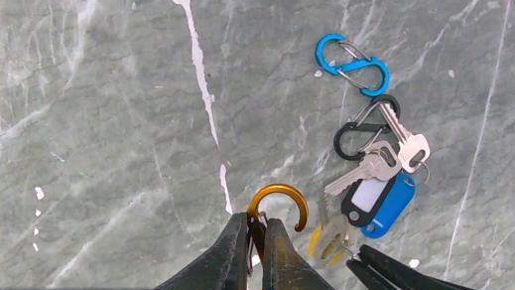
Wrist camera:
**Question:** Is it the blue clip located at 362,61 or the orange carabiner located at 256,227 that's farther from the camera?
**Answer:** The blue clip

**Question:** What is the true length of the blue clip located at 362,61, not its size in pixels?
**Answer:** Roughly 2.0 inches

